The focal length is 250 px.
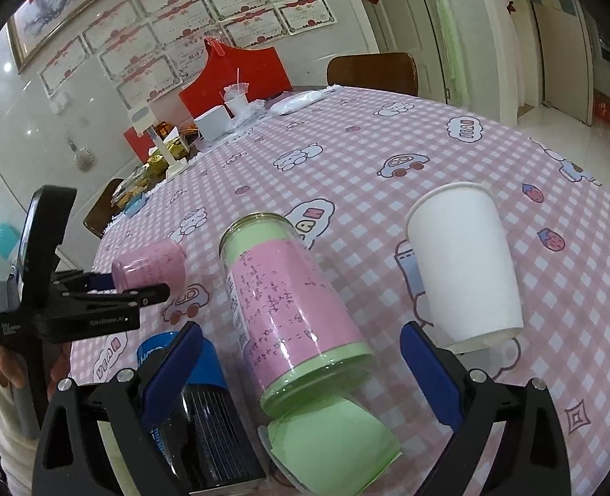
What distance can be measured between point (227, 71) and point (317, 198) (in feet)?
2.623

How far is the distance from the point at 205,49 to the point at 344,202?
1.077 m

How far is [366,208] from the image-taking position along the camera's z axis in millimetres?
244

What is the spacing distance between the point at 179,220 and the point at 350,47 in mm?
1289

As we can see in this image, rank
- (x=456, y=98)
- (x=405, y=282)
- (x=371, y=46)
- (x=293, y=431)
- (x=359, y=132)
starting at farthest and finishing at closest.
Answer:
(x=456, y=98) > (x=371, y=46) > (x=359, y=132) > (x=405, y=282) > (x=293, y=431)

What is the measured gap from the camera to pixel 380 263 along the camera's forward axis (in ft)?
0.643

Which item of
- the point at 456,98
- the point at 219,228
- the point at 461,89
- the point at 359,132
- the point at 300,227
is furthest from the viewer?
the point at 456,98

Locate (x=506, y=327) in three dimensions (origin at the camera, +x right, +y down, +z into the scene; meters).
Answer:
(0.095, 0.037, 0.085)

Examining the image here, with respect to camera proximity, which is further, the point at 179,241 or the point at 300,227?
the point at 179,241

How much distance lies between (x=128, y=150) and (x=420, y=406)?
127.1 cm

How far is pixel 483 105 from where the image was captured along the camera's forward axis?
1411 millimetres

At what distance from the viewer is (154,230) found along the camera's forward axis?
400 millimetres

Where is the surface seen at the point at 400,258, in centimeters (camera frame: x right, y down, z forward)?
(7.7, 0.8, 19.2)

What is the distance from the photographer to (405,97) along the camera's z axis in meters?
0.426

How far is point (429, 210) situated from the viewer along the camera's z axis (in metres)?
0.134

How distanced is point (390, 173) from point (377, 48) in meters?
1.358

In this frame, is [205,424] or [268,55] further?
[268,55]

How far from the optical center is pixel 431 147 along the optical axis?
279mm

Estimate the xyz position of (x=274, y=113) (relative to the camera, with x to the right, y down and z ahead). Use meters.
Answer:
(-0.079, -0.354, 0.589)

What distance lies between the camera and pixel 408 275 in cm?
17.9

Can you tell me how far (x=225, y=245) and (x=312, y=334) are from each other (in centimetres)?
10.3

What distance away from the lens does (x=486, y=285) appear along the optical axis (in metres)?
0.098

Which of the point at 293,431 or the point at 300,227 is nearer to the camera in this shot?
the point at 293,431
